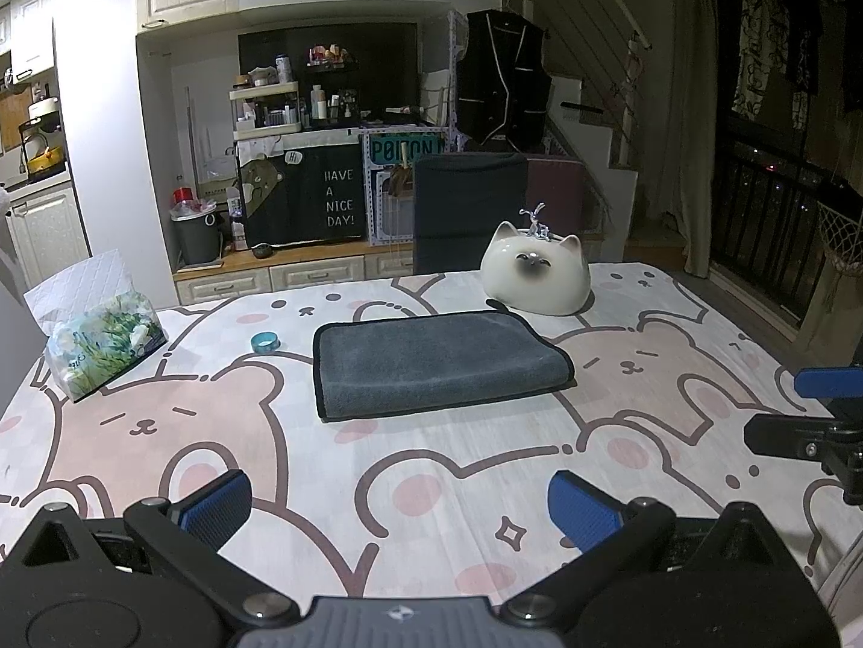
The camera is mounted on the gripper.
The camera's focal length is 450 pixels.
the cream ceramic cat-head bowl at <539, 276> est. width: 4.5 inches
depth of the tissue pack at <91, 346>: 20.0 inches
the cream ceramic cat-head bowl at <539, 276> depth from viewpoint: 24.9 inches
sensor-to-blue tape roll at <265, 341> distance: 23.7 inches
